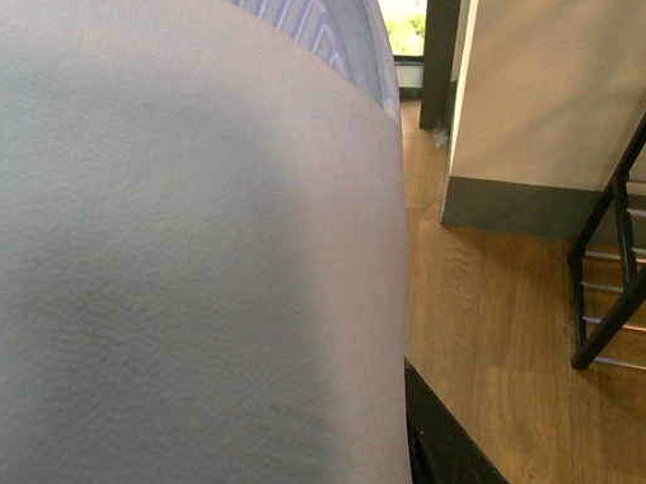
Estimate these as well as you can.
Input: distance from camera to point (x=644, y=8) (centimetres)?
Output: about 45.6 cm
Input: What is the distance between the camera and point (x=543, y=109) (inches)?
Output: about 22.2 in
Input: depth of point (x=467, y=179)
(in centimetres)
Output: about 71.5 cm
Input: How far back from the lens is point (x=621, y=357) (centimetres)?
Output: about 64.2 cm
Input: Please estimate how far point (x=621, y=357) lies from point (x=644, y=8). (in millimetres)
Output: about 414 mm
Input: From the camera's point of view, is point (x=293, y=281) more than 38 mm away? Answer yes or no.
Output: yes
